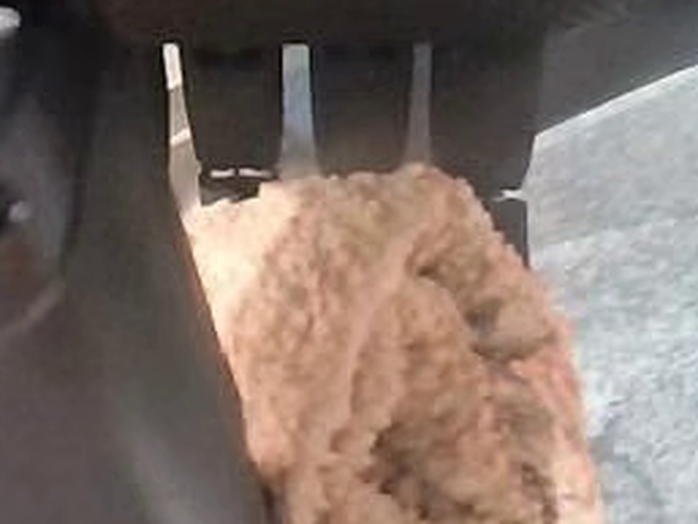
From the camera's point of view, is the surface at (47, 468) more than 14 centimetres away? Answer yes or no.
No
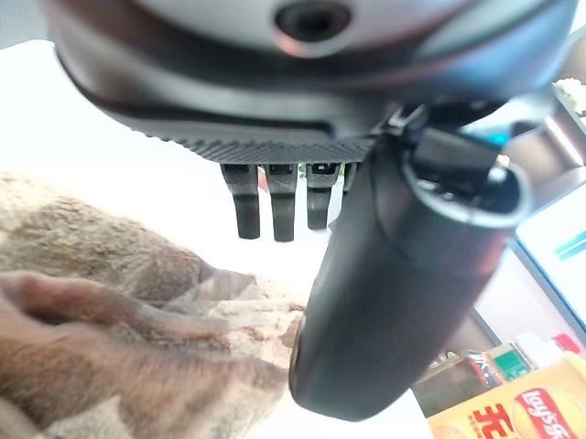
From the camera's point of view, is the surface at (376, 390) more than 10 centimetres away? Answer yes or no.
No
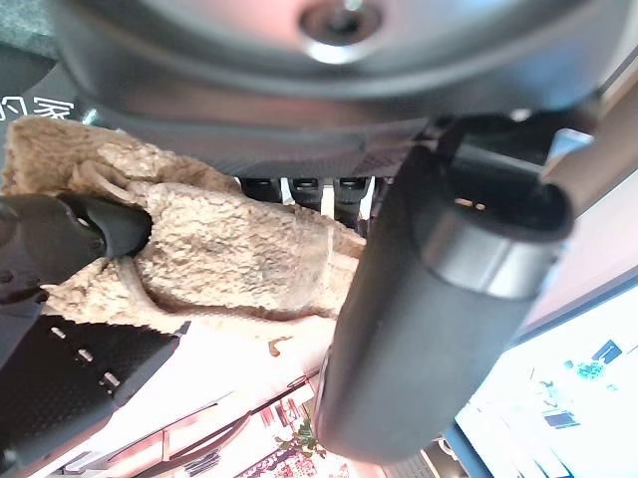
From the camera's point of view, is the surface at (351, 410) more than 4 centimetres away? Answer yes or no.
Yes
